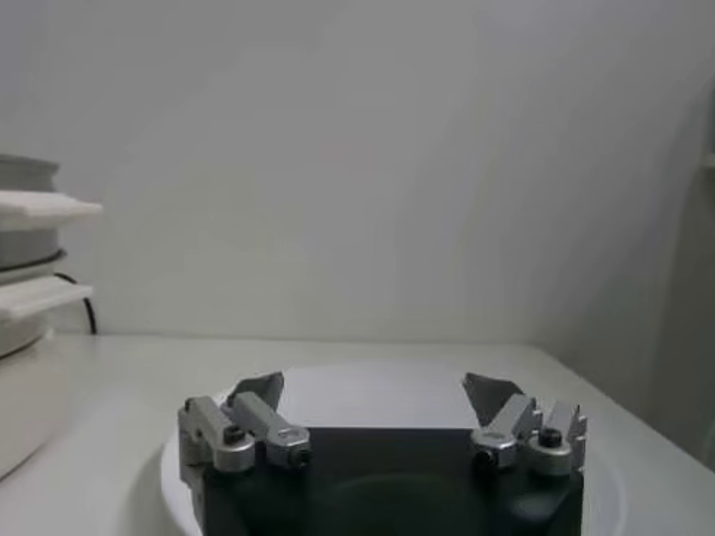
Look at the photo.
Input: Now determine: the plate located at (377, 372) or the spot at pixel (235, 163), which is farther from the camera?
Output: The spot at pixel (235, 163)
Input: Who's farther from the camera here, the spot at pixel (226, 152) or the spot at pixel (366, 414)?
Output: The spot at pixel (226, 152)
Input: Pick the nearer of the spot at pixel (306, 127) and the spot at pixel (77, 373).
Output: The spot at pixel (77, 373)
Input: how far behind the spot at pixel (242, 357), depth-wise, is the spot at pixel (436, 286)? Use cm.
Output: Approximately 9.8 cm
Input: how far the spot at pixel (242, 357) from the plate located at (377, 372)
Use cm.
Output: Approximately 19.0 cm
